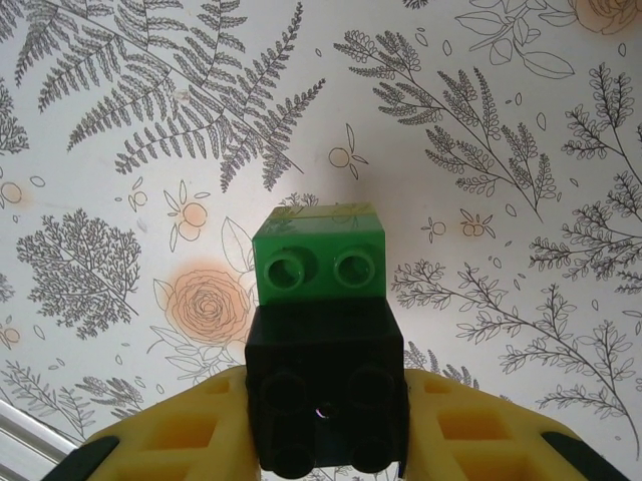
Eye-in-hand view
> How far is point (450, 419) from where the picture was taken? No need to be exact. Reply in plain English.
Point (450, 419) sits about 7cm away.
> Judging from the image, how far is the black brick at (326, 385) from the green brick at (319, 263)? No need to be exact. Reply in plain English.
I'd say 3cm.
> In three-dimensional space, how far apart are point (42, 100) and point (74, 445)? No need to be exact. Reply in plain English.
Around 18cm.
